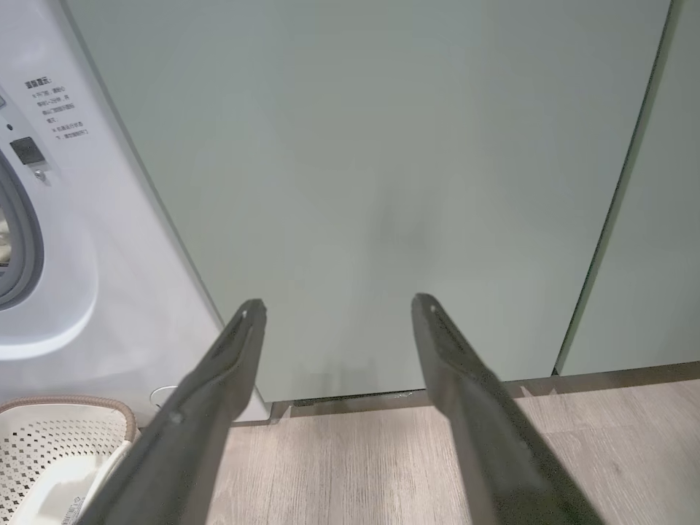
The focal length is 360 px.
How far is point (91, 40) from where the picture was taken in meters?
0.235

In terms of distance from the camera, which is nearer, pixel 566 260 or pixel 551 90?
pixel 551 90

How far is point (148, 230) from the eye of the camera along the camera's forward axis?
333 millimetres

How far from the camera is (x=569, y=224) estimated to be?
1.154ft

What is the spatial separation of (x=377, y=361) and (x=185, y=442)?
1.403 ft

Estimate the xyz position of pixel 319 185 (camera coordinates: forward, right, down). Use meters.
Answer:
(0.313, -0.028, -0.068)

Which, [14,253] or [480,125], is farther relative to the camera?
[14,253]

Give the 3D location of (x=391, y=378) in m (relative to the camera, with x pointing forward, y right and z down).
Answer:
(0.498, 0.056, 0.163)

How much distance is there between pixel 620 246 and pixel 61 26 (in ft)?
1.726

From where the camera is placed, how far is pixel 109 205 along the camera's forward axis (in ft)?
1.031

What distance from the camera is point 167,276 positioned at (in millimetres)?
369

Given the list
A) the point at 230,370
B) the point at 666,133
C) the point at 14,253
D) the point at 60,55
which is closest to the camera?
the point at 230,370

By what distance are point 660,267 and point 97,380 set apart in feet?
2.390

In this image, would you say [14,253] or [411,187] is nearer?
[411,187]

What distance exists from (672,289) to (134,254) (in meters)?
0.604

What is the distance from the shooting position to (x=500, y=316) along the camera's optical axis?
1.412 ft

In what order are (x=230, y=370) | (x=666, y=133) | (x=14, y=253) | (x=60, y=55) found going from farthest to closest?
(x=14, y=253) > (x=666, y=133) > (x=60, y=55) > (x=230, y=370)

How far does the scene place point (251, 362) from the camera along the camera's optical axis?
8.7 centimetres

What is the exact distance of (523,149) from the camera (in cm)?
30.4

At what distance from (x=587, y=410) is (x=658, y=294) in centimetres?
23.5

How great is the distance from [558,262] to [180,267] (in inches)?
15.74

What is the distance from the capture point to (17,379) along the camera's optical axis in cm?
48.2

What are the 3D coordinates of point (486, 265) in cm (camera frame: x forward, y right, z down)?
(37.9, 14.3, 0.3)
